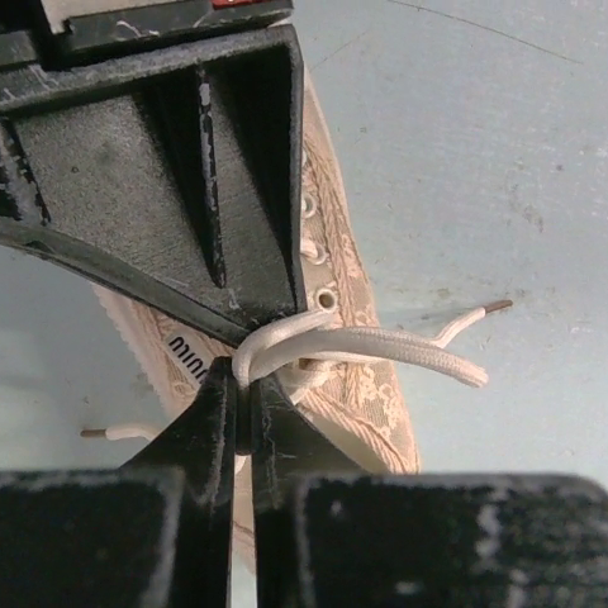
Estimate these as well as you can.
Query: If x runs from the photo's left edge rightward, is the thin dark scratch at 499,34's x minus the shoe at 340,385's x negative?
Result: no
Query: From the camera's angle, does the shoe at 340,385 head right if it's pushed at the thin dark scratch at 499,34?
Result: yes
